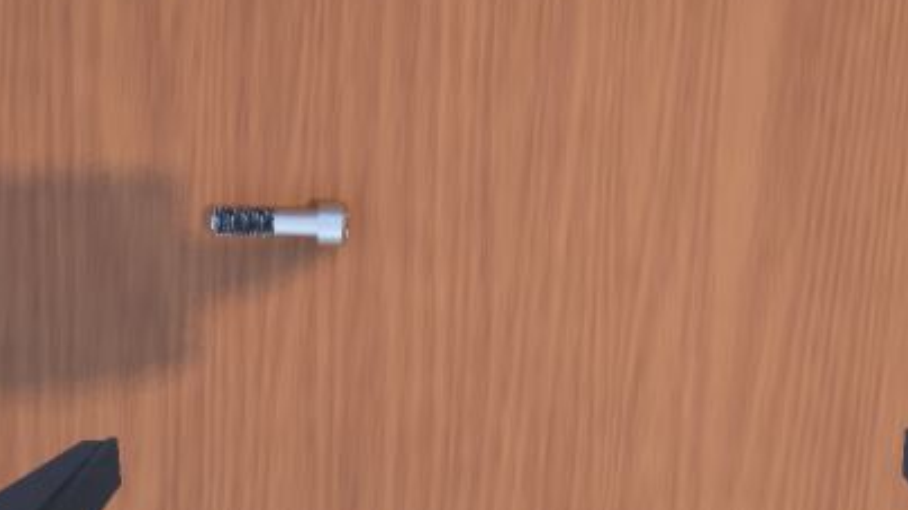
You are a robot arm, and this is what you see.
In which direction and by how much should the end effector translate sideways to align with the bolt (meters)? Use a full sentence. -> Measured left/right from the fingertips, the bolt sits 0.067m left.
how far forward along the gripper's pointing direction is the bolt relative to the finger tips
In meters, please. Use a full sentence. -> Ignoring sideways offset, the bolt is ahead of the fingertips along the gripper's axis by 0.219m.
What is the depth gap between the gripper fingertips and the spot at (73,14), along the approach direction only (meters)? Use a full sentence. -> Along the gripper's pointing direction, the spot at (73,14) lies ahead of the fingertips by 0.234m.
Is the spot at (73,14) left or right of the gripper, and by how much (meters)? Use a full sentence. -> The left/right displacement of the spot at (73,14) relative to the tool tip is 0.138m left.
